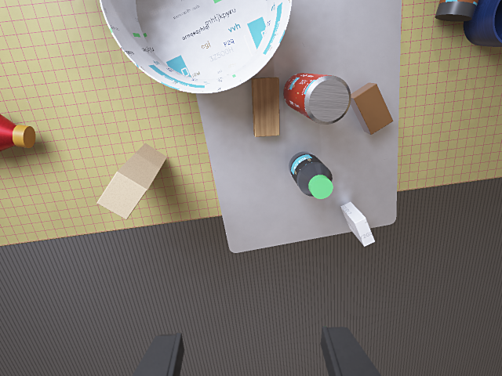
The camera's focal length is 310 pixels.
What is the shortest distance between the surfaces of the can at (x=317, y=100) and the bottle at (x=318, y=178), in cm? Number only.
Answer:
6.6
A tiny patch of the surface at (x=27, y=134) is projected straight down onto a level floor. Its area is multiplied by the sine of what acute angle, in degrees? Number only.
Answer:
0
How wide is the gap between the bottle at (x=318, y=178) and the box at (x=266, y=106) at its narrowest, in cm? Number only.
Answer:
4.7
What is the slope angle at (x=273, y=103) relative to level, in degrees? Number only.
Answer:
0
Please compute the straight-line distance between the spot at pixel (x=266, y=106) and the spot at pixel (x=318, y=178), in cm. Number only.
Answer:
12.9
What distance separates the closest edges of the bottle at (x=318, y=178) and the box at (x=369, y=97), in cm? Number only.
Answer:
8.5
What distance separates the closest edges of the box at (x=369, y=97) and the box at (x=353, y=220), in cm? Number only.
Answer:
12.3
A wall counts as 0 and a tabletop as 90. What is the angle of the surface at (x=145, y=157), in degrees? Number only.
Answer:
0
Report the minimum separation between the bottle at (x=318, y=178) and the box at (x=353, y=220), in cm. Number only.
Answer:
7.9
